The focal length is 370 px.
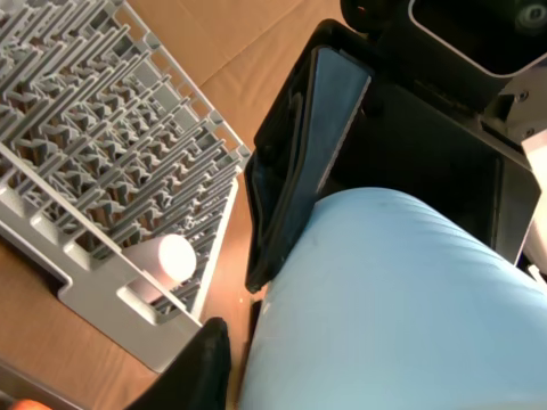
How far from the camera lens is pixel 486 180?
14.1 centimetres

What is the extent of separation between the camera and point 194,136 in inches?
29.52

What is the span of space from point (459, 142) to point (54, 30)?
2.065 feet

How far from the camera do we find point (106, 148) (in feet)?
1.842

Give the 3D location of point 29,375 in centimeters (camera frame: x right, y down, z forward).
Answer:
(-22.5, 15.7, 33.4)

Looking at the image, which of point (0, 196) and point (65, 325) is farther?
point (65, 325)

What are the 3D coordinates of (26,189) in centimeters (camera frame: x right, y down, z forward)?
(-23.0, -1.4, 34.0)

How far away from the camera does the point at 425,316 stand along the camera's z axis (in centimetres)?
5.8

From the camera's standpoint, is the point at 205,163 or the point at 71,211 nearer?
the point at 71,211

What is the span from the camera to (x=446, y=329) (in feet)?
0.178

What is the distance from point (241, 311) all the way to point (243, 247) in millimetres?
163

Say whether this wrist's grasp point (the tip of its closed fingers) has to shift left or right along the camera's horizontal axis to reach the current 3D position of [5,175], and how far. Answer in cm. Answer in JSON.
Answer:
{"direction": "left", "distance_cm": 24.0}

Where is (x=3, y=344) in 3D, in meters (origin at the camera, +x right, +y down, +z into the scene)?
(-0.245, 0.127, 0.330)

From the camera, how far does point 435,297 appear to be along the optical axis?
0.061m

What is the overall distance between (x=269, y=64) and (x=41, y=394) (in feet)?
2.295

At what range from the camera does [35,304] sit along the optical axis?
0.372 meters

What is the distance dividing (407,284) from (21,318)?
1.330 ft

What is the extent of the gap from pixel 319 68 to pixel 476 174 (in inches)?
2.93

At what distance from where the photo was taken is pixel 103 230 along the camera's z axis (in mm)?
477

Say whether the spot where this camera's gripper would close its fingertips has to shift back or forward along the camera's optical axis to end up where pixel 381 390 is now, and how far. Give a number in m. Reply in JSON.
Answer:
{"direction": "back", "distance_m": 0.044}

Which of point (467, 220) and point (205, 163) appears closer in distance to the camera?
point (467, 220)

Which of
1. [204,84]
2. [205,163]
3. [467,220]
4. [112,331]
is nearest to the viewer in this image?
[467,220]

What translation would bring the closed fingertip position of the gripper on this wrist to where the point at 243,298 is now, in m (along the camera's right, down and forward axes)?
(-0.055, 0.143, 0.603)

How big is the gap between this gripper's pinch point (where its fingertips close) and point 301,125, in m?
0.065

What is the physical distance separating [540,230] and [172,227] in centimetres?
48.4

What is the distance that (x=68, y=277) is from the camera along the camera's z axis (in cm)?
37.9

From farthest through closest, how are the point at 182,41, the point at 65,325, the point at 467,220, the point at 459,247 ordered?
the point at 182,41 → the point at 65,325 → the point at 467,220 → the point at 459,247
